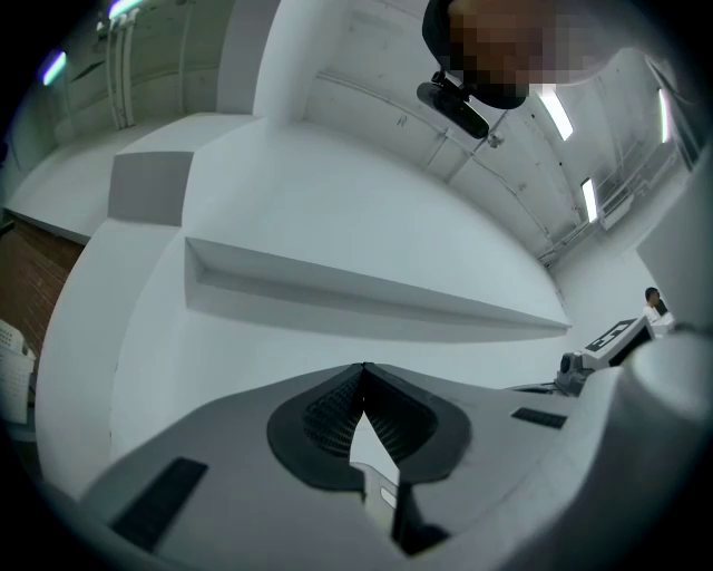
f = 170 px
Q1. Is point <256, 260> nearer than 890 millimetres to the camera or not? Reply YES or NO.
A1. YES.

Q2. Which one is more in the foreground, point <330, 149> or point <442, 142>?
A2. Point <330, 149>.

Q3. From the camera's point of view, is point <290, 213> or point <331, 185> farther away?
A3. Point <331, 185>.

